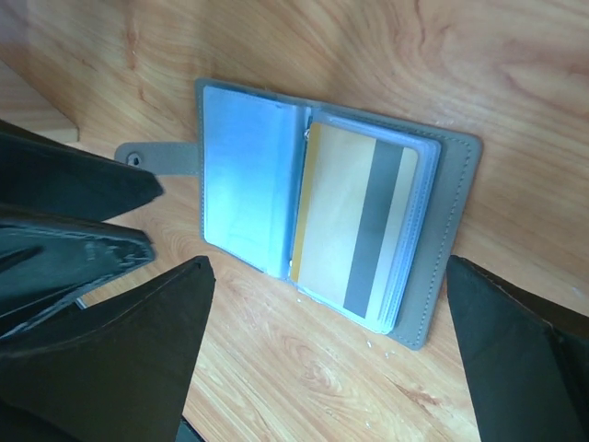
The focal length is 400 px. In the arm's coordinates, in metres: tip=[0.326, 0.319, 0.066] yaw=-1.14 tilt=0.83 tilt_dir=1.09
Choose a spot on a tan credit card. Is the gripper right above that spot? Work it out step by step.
Tan credit card: pixel (358, 168)
Where the gripper would land: (366, 239)
Gap right in the picture ≈ -0.004 m
Gap up in the picture ≈ 0.032 m
Picture right, in the arm's axes = (cos(yaw), sin(yaw)) = (cos(-1.14), sin(-1.14)) = (0.418, -0.909)
Picture up, in the arm's axes = (-sin(yaw), cos(yaw)) = (0.909, 0.418)
Move = gap right * picture right + gap up * picture up = -0.004 * (0.418, -0.909) + 0.032 * (0.909, 0.418) = (0.027, 0.017) m
New position = tip + move = (0.326, 0.319) + (0.027, 0.017) = (0.353, 0.336) m
Length of the move = sqrt(0.027^2 + 0.017^2) = 0.032 m
Lined up (within 0.02 m)? 0.032 >= 0.02, so no
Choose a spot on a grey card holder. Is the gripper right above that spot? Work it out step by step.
Grey card holder: pixel (263, 128)
Where the gripper would land: (366, 239)
Gap right in the picture ≈ -0.058 m
Gap up in the picture ≈ 0.049 m
Picture right, in the arm's axes = (cos(yaw), sin(yaw)) = (cos(-1.14), sin(-1.14)) = (0.418, -0.909)
Picture up, in the arm's axes = (-sin(yaw), cos(yaw)) = (0.909, 0.418)
Move = gap right * picture right + gap up * picture up = -0.058 * (0.418, -0.909) + 0.049 * (0.909, 0.418) = (0.020, 0.073) m
New position = tip + move = (0.326, 0.319) + (0.020, 0.073) = (0.346, 0.392) m
Length of the move = sqrt(0.020^2 + 0.073^2) = 0.076 m
Lined up (within 0.02 m)? 0.076 >= 0.02, so no
